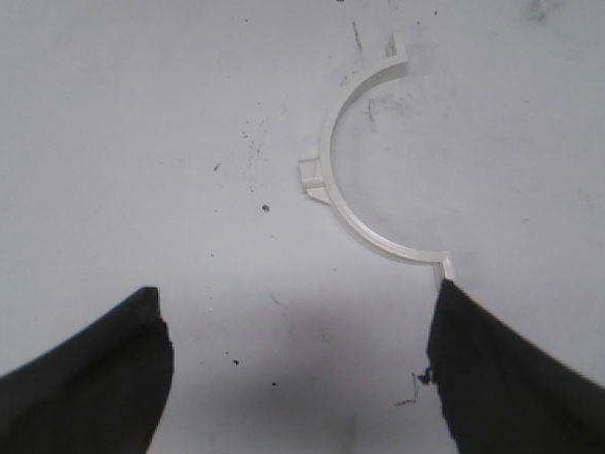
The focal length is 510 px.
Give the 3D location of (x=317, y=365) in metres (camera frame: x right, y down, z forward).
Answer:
(0.008, 0.074, 0.276)

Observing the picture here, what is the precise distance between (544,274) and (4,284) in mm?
296

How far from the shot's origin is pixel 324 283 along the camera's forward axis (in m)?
0.28

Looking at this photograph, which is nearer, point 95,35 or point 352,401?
point 352,401

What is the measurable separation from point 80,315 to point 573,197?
0.28 m

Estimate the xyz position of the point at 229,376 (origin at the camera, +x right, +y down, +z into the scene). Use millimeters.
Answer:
(-39, 79, 274)

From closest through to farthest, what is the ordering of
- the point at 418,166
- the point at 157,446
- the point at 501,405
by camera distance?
the point at 501,405 < the point at 157,446 < the point at 418,166

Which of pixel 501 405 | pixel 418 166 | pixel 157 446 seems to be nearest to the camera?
pixel 501 405

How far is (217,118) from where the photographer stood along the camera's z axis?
0.30 meters

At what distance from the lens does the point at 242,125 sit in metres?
0.30

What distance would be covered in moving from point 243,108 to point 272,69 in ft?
0.10

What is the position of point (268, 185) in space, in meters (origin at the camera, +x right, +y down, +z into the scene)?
(-0.019, -0.024, 0.293)

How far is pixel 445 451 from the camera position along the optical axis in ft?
0.88

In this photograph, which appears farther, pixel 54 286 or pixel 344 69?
pixel 344 69

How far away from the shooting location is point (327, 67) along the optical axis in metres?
0.31

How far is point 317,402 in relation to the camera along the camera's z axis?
0.27 m

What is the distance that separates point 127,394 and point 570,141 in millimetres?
290

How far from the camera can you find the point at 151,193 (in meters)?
0.29

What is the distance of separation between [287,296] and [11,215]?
160 millimetres

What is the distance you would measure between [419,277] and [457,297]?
17.8 cm

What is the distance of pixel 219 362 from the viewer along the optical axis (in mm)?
275

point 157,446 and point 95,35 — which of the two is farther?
point 95,35

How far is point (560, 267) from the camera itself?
0.29m
